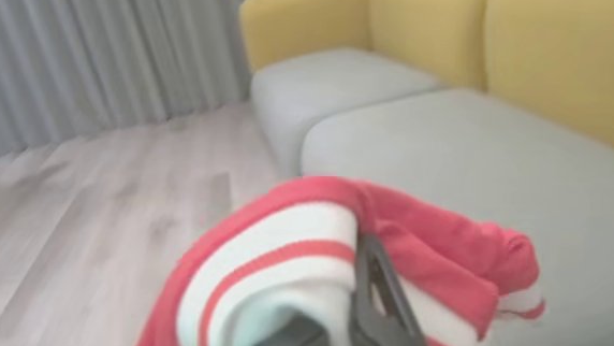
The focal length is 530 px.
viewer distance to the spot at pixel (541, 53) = 128.8 cm.
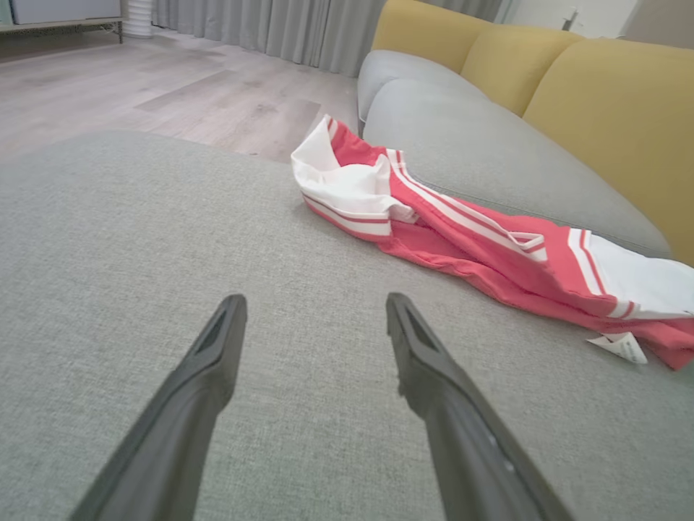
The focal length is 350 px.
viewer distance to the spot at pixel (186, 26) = 321.5 cm.
